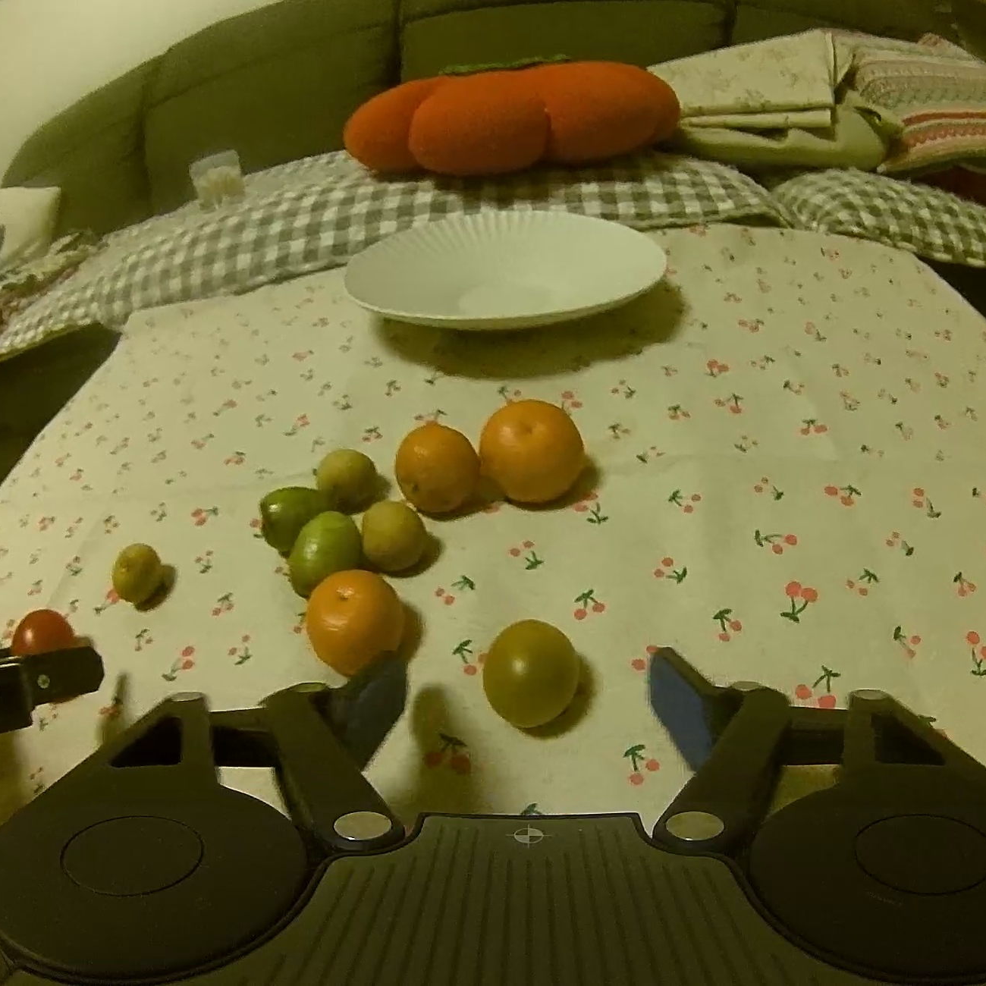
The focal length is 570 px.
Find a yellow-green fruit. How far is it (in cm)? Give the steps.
Pixel: (531, 670)
Edges: (494, 710), (567, 637)
Span in the image = √((567 − 494)² + (710 − 637)²) = 103 px
True span ≈ 3.0 cm
Depth = focal length × true span ÷ span in the image = 570 × 3.0 ÷ 103 = 16.6 cm
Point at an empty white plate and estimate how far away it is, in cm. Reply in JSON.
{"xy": [504, 270], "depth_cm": 39.3}
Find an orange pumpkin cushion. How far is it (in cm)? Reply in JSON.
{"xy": [515, 114], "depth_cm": 39.9}
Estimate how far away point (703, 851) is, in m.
0.054
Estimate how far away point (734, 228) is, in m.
0.414
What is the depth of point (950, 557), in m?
0.185
